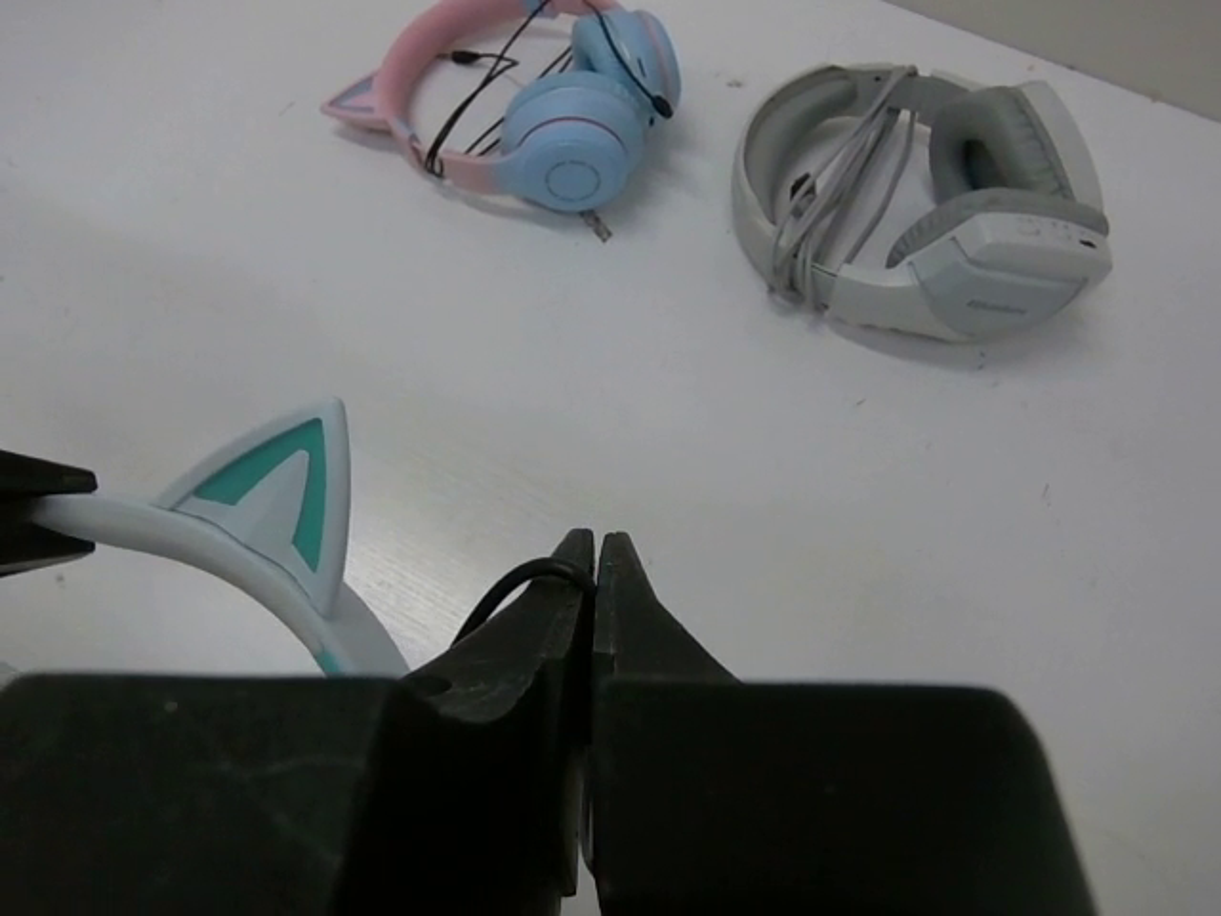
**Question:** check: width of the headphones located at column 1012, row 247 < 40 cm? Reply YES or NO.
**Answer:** YES

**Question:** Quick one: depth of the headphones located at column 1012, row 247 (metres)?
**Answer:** 0.385 m

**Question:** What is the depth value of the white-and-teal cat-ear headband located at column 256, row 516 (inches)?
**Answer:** 7.1 in

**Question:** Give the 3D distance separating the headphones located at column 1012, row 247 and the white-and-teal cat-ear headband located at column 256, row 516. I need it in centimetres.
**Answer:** 37.4 cm

